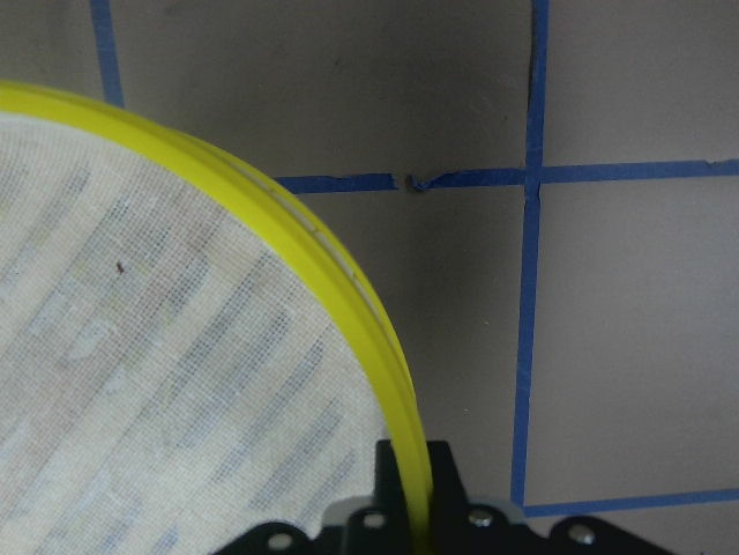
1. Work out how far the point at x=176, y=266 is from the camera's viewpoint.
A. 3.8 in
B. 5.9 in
B
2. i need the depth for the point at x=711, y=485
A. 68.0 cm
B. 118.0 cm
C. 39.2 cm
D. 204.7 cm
C
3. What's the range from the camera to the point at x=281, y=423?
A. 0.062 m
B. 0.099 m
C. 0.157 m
C
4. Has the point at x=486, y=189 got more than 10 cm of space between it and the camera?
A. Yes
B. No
A
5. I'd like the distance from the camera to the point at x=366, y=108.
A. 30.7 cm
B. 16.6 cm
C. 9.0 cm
A
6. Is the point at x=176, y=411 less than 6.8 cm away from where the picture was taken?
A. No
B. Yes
A
